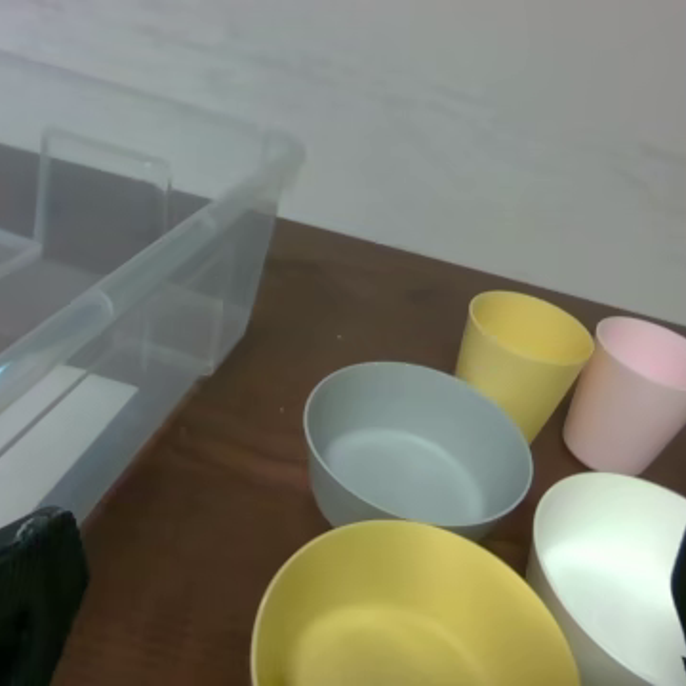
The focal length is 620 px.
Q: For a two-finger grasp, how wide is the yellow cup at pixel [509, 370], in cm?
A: 6.8 cm or so.
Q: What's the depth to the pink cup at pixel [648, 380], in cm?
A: Maybe 34.3 cm.
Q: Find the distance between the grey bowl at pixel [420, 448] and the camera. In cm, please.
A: Roughly 37.0 cm from the viewpoint.
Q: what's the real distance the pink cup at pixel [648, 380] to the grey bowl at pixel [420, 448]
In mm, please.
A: Somewhere around 135 mm.
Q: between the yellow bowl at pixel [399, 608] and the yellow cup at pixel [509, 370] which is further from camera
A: It would be the yellow cup.
